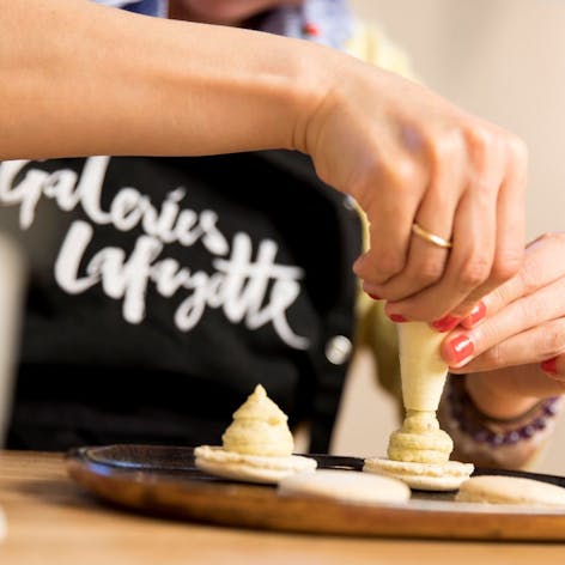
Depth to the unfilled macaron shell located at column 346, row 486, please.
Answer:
642 millimeters.
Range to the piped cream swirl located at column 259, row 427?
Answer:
719 millimeters.
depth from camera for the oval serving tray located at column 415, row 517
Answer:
624 millimeters.
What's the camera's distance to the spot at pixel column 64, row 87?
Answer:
731 millimeters.
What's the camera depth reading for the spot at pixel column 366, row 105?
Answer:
722 millimeters.
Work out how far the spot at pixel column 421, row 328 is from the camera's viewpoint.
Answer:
793 millimeters.
